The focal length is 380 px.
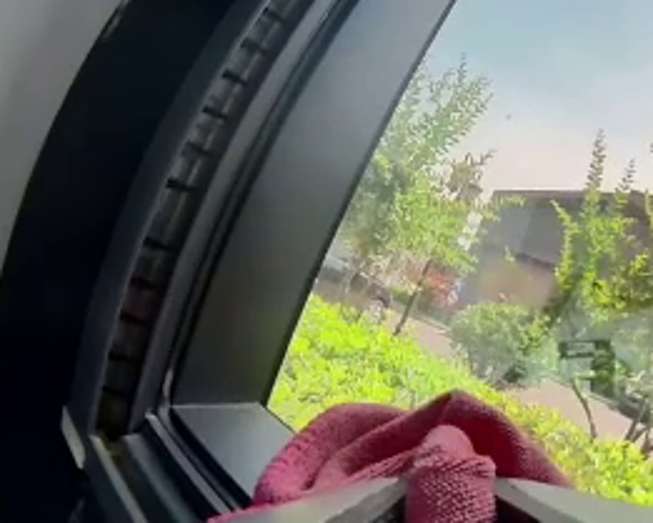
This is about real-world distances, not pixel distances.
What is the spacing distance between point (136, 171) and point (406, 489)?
14.9 cm

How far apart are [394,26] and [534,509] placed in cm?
20.3

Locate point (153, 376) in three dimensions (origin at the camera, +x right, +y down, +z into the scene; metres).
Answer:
(-0.069, 0.043, 0.148)

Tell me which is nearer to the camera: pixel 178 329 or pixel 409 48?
pixel 178 329

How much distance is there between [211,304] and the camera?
0.16 m

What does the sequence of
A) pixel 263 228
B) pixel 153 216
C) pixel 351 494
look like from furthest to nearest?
1. pixel 263 228
2. pixel 153 216
3. pixel 351 494

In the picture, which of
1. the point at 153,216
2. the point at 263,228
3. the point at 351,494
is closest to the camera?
the point at 351,494

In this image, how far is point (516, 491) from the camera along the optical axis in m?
0.07

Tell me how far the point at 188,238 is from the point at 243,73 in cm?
6.3

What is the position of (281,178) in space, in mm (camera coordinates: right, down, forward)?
(-19, -34, 164)

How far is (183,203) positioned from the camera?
0.469ft

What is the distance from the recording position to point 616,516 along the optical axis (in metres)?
0.05

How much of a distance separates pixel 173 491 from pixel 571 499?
0.416 feet

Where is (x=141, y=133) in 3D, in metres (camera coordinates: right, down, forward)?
(-0.075, -0.050, 0.152)

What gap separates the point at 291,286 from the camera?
187 mm

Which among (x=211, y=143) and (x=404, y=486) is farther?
(x=211, y=143)

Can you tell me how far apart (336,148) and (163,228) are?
83mm

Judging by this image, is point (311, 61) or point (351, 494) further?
point (311, 61)

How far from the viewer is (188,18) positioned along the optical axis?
0.488 ft

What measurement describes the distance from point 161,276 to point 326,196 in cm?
8.1

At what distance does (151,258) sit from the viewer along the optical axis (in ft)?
0.46

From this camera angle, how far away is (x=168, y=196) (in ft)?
0.46

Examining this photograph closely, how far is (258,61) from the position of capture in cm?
14.1
